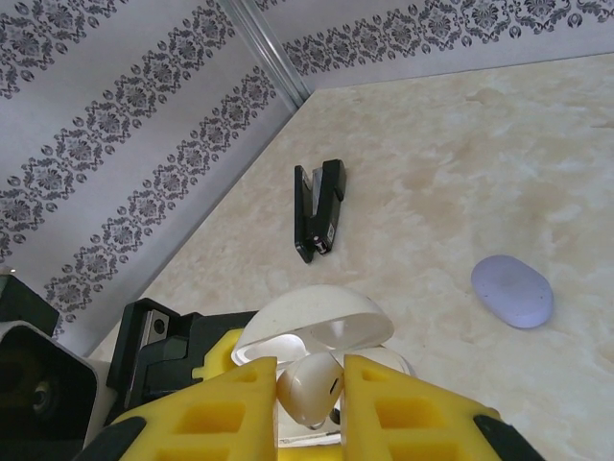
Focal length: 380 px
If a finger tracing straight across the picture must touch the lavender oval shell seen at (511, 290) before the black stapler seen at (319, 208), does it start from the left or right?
right
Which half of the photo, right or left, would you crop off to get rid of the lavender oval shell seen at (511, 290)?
right
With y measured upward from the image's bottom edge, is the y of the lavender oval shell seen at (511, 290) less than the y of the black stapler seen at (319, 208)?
yes
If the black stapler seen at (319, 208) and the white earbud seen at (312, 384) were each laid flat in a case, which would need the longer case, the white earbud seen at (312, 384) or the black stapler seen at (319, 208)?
the black stapler
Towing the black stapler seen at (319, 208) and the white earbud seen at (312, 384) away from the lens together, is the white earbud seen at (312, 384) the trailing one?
yes
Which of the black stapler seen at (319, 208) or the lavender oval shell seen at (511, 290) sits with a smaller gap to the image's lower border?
the lavender oval shell
